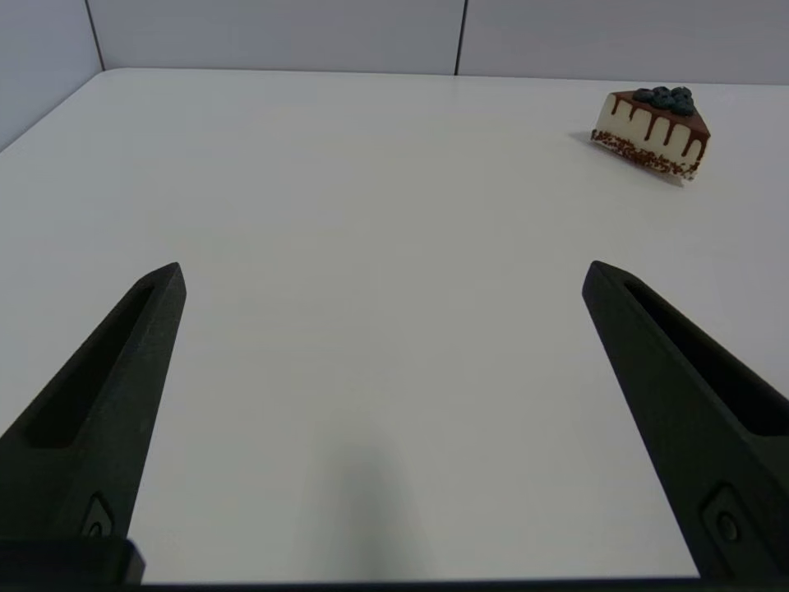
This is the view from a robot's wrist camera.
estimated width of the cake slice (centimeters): 9
